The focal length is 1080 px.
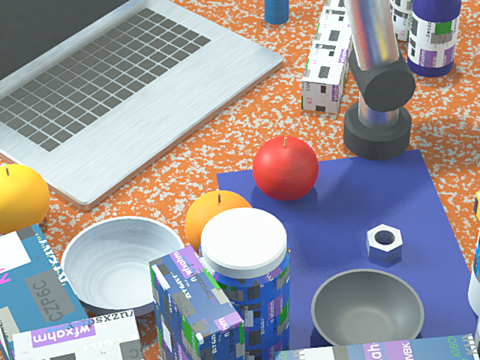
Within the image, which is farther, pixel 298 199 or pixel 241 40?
pixel 241 40

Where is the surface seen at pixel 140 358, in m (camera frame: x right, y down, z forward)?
(-0.072, 0.129, 0.781)

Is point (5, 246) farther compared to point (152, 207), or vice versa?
point (152, 207)

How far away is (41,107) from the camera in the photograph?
48.38 inches

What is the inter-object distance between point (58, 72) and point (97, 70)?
0.151ft

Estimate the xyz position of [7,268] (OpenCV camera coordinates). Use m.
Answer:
(-0.203, 0.078, 0.943)

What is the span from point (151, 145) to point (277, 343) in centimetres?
31.8

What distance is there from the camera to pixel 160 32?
1.329 metres

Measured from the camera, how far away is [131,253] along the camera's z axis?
1065mm

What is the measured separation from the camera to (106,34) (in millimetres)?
1330

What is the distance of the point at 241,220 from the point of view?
2.992 ft

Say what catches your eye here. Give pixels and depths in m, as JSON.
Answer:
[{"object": "box", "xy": [328, 60], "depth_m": 1.230}, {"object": "nut", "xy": [387, 237], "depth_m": 1.071}]

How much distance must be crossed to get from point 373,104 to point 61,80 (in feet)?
1.250

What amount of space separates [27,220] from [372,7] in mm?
397

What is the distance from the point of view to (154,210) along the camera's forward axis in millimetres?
1121

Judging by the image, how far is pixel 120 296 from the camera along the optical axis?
1032 mm

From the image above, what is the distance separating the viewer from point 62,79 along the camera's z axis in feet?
4.152

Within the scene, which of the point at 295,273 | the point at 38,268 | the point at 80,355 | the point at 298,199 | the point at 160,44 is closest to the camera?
the point at 80,355
